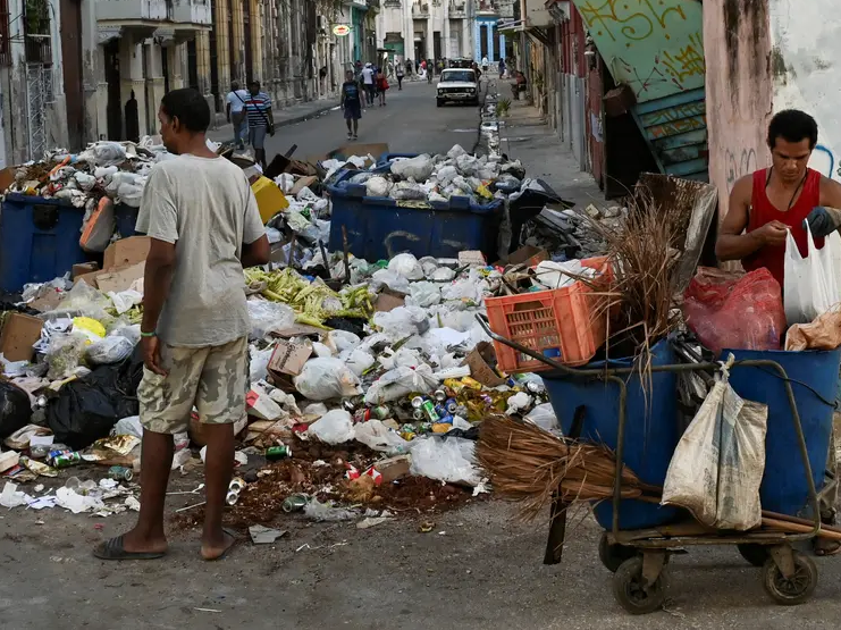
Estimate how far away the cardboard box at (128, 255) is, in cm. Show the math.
Edges: (103, 258), (149, 246)
Physical span ≈ 34.8 cm
Span in pixels = sqrt((149 - 103)^2 + (258 - 246)^2) = 48 px
Focal length ≈ 1340 px
Distance from the camera = focal length * physical span / span in pixels = 1340 * 34.8 / 48 = 971.5 cm
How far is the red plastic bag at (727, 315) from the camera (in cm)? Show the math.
Edges: (683, 310), (783, 310)
Physical span ≈ 32.6 cm
Span in pixels = 783 - 683 = 100 px
Distance from the camera = focal length * physical span / span in pixels = 1340 * 32.6 / 100 = 436.8 cm
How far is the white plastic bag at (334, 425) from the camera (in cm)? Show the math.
Edges: (308, 430), (355, 430)
Physical span ≈ 22.7 cm
Span in pixels = 355 - 308 = 47 px
Distance from the camera = focal length * physical span / span in pixels = 1340 * 22.7 / 47 = 647.2 cm
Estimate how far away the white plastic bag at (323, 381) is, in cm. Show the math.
Edges: (293, 379), (358, 379)
Physical span ≈ 34.2 cm
Span in pixels = 358 - 293 = 65 px
Distance from the camera = focal length * physical span / span in pixels = 1340 * 34.2 / 65 = 705.0 cm
